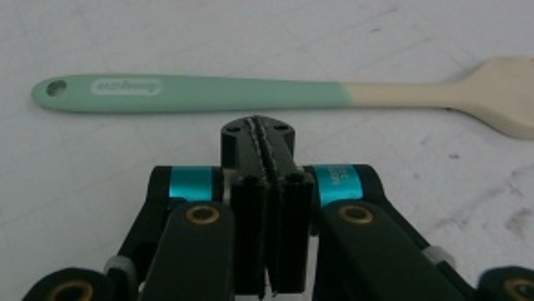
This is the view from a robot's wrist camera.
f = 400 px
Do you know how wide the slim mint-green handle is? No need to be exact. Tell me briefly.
Close to 11 millimeters.

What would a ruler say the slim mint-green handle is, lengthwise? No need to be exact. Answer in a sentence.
That's around 108 millimeters.

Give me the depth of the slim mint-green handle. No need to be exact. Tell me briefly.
Looks like 135 millimeters.

